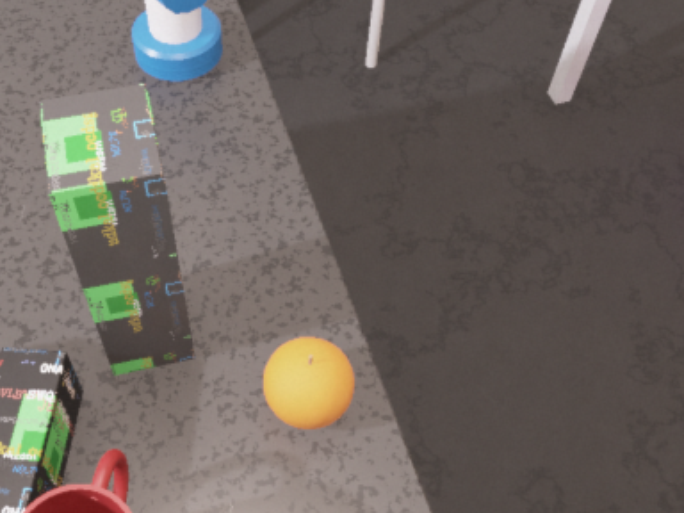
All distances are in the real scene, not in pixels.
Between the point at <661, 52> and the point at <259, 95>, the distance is 1.73 metres.
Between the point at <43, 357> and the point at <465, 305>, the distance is 1.27 metres.
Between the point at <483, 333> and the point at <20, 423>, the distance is 1.27 metres.
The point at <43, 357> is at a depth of 0.55 metres.
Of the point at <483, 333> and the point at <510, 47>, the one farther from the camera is the point at <510, 47>.
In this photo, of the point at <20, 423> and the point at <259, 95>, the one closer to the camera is the point at <20, 423>.
